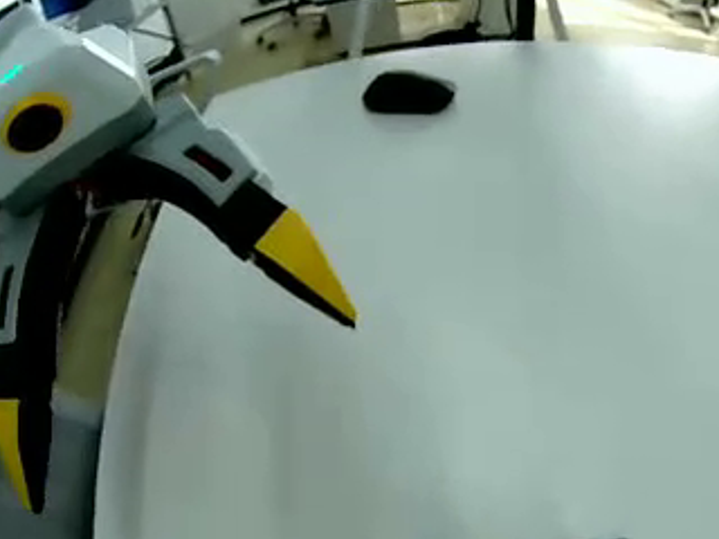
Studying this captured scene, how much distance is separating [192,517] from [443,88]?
445mm

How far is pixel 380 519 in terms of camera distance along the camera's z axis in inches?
8.62

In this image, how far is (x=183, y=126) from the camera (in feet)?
0.625

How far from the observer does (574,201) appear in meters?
0.357

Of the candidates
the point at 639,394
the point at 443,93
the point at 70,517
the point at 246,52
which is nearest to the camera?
the point at 639,394

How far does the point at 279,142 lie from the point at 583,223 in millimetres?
317

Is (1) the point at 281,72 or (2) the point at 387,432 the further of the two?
(1) the point at 281,72

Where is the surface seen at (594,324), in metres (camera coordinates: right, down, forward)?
(0.146, 0.030, 0.273)

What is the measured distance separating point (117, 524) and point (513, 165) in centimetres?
40.9

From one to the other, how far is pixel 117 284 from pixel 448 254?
1.618 meters

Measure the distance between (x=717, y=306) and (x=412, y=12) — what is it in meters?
3.486

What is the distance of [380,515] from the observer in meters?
0.220

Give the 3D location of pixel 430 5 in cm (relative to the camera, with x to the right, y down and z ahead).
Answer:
(38.7, -206.4, 326.3)

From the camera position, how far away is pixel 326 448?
0.253 m

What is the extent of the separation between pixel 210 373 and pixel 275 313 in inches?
2.40

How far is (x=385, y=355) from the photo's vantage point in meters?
0.287

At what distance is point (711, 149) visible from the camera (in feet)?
1.299

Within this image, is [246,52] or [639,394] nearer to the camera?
[639,394]

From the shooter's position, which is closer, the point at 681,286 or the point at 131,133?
the point at 131,133

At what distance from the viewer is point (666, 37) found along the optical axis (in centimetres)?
269.9

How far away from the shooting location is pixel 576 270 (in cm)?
30.6

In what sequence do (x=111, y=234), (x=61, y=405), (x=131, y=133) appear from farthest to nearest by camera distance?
(x=111, y=234), (x=61, y=405), (x=131, y=133)

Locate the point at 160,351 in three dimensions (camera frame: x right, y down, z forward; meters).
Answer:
(-0.150, 0.051, 0.334)
